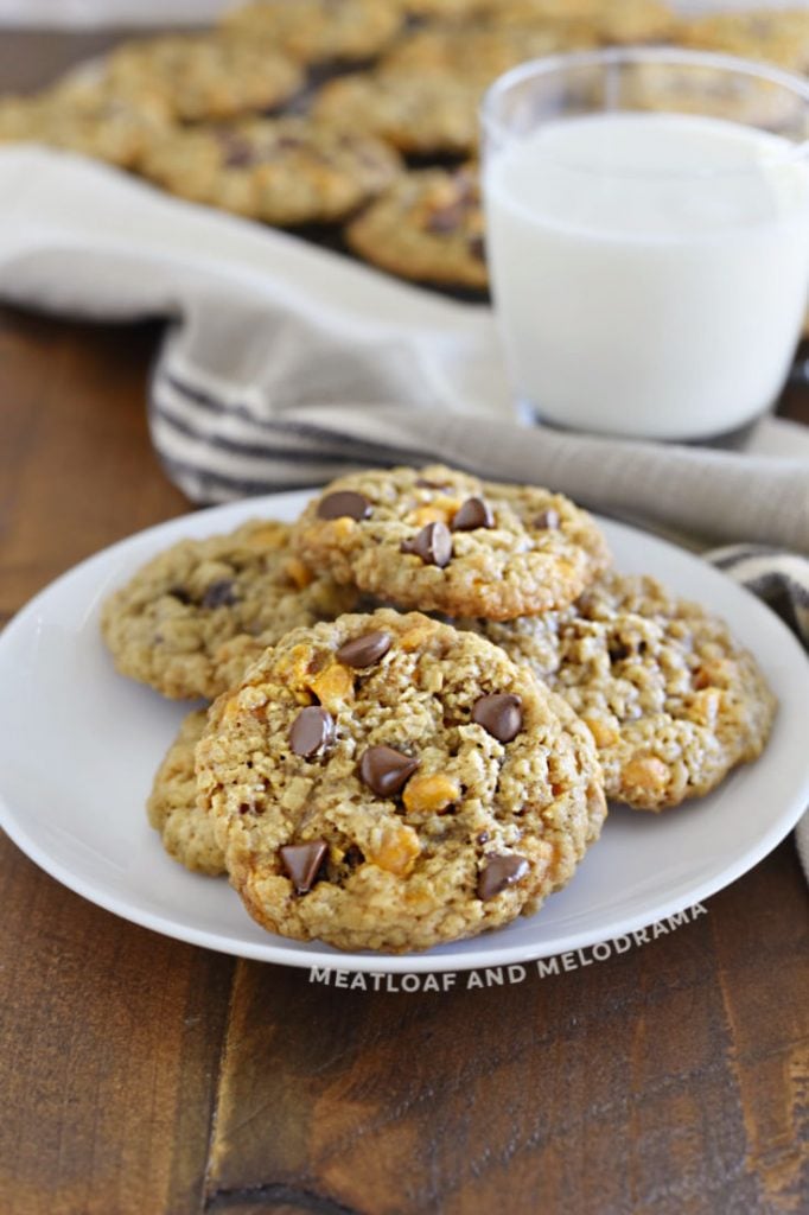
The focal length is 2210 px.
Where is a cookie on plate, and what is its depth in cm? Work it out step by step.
Location: (397, 783)
Edges: (197, 769), (602, 799)
Size in pixels = √((602 - 197)² + (799 - 769)²) = 406 px
Physical size ≈ 8.1 cm
Distance from the camera = focal length × physical size / size in pixels = 2210 × 8.1 / 406 = 44.1 cm
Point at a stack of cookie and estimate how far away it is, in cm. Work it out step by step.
Location: (422, 704)
Edges: (127, 674), (763, 689)
Size in pixels = √((763 - 127)² + (689 - 674)²) = 636 px
Physical size ≈ 13.3 cm
Distance from the camera = focal length × physical size / size in pixels = 2210 × 13.3 / 636 = 46.2 cm
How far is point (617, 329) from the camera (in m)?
0.614
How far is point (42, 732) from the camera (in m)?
0.497
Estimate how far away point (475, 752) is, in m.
0.441
